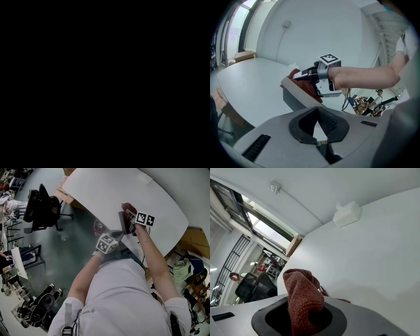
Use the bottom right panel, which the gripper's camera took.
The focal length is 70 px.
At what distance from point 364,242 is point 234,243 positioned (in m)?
5.527

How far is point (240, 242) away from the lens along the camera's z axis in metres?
2.977

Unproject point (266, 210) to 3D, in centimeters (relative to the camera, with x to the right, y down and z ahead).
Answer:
(-53.4, -50.4, 67.6)

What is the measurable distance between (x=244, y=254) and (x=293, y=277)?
16.328ft

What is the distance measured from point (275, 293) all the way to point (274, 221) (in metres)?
1.518

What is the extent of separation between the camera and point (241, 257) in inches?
114.12

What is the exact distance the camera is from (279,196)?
49.1 centimetres

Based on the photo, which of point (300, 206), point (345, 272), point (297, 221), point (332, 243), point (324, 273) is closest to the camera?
point (345, 272)

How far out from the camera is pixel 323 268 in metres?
0.263

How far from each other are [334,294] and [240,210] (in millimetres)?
2712

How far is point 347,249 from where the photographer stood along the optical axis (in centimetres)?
22.8

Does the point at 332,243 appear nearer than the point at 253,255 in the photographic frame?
Yes

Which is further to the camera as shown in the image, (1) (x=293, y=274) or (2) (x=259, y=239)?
(2) (x=259, y=239)

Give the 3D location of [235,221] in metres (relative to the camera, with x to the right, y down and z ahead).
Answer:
(-3.957, -1.736, 2.300)

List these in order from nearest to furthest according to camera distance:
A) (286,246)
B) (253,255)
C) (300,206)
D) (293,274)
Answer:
(293,274) < (300,206) < (286,246) < (253,255)

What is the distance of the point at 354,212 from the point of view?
23.7 cm

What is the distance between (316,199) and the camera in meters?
0.434

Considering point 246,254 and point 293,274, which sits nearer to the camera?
point 293,274

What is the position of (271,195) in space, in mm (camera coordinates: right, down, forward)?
(-357, -518, 496)

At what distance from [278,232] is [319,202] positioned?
1487 millimetres

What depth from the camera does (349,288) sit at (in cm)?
14.8

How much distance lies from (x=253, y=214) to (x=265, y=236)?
1417 mm

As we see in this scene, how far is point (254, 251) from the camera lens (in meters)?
3.357
